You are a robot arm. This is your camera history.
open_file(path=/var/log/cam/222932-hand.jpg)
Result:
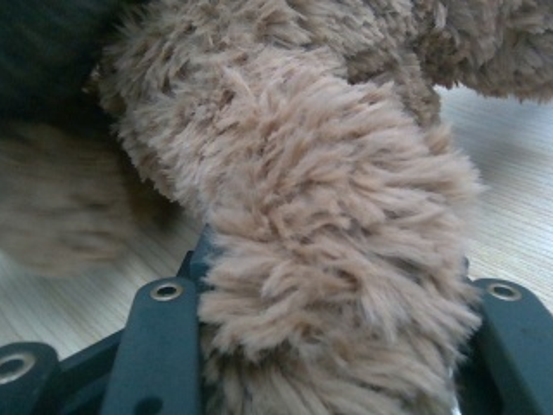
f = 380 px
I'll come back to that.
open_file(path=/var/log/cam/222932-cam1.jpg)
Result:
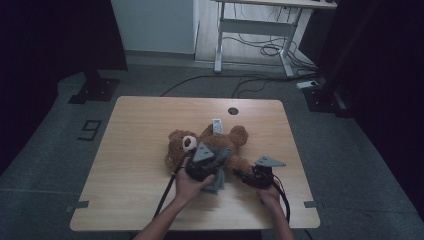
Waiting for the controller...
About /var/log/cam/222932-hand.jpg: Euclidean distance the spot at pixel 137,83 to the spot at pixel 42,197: 5.8 cm
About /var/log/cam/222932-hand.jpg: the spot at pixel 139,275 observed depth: 17.2 cm
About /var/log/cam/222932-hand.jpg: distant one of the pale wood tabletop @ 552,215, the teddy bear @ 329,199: the pale wood tabletop
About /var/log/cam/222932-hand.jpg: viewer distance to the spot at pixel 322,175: 7.0 cm
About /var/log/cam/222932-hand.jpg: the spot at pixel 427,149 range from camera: 7.4 cm
